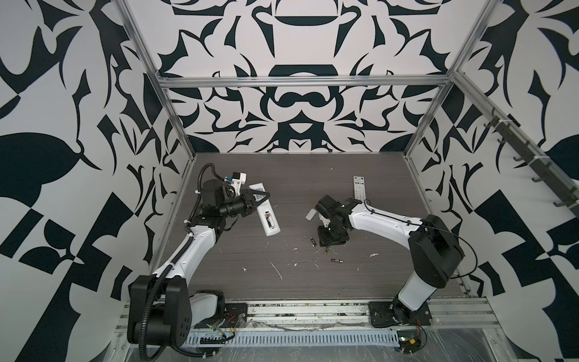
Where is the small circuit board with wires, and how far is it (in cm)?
(409, 341), 71.0 cm
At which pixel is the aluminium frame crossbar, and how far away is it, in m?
(162, 81), 0.939 m
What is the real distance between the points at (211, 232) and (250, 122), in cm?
67.3
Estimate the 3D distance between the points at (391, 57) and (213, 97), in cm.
75.8
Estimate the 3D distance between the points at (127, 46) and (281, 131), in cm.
68.3
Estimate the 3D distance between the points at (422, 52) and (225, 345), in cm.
123.2
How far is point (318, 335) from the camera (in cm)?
71.8
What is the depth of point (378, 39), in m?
0.85
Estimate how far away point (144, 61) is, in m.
0.87
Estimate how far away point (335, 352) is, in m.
0.69
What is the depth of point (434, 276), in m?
0.47
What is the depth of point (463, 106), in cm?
88.9
